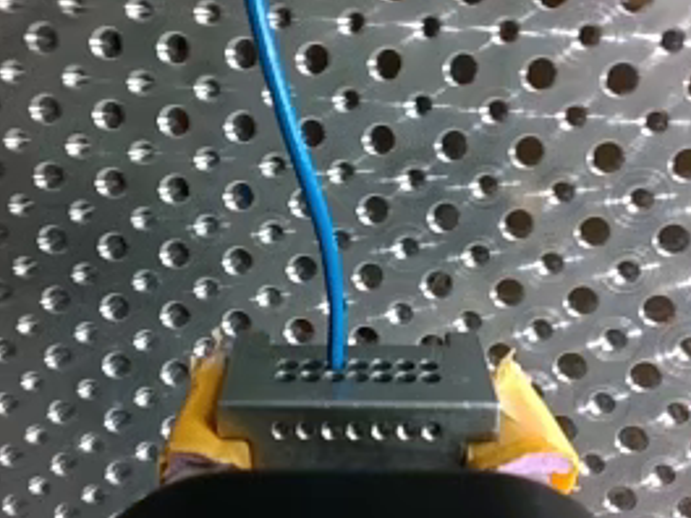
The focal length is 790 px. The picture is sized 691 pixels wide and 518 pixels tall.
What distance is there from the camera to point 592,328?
222 millimetres

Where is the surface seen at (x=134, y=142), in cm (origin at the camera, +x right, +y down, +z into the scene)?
(-6.2, -3.4, 23.2)

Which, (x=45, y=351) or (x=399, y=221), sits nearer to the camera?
(x=399, y=221)

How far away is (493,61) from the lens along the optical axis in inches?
8.17

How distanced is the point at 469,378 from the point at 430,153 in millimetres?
107

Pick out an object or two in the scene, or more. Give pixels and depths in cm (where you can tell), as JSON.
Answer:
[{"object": "grey connector", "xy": [357, 398], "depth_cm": 11.6}, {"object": "blue cable", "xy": [304, 176]}]

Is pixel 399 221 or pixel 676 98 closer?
pixel 676 98

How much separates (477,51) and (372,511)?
155 millimetres

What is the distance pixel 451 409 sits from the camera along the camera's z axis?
11.5 cm

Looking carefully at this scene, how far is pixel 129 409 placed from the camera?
25.9 cm

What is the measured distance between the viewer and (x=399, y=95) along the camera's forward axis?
0.703 ft

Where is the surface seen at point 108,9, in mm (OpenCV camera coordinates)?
(-66, -70, 223)

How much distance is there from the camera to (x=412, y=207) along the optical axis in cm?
22.2

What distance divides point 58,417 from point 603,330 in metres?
0.178

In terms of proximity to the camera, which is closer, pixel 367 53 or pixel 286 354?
pixel 286 354

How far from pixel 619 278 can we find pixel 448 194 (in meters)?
0.052

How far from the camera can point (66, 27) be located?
0.744 ft

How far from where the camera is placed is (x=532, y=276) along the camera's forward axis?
0.726 feet
